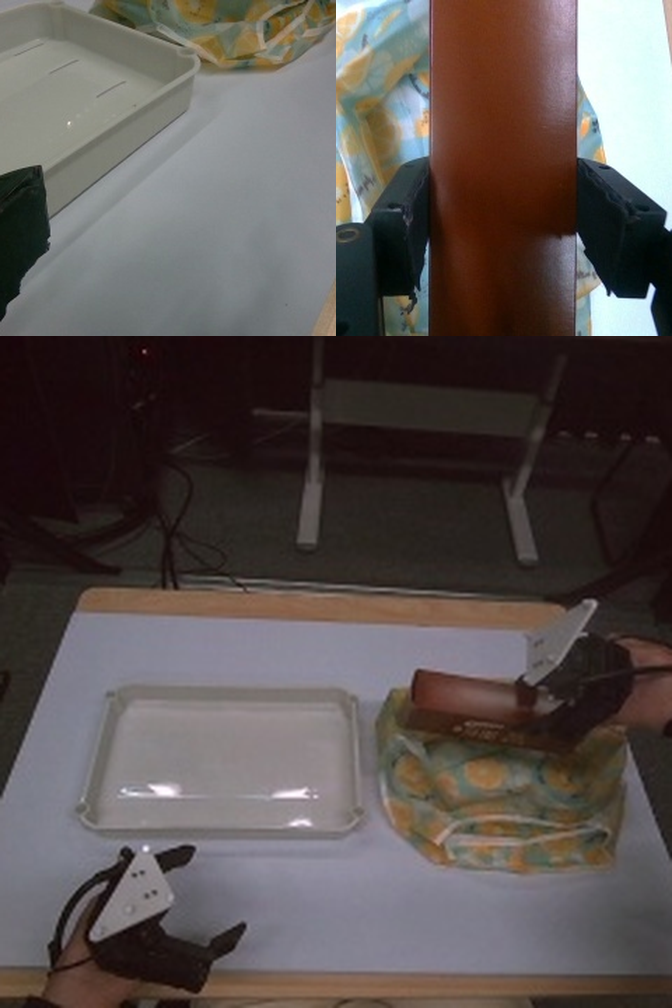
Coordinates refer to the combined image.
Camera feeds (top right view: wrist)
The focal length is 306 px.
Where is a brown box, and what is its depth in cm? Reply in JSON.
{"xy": [501, 119], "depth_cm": 8.4}
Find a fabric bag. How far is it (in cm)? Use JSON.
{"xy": [345, 132], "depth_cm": 17.1}
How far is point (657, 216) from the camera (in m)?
0.07
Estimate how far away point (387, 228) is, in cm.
6.6
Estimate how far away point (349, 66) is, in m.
0.17
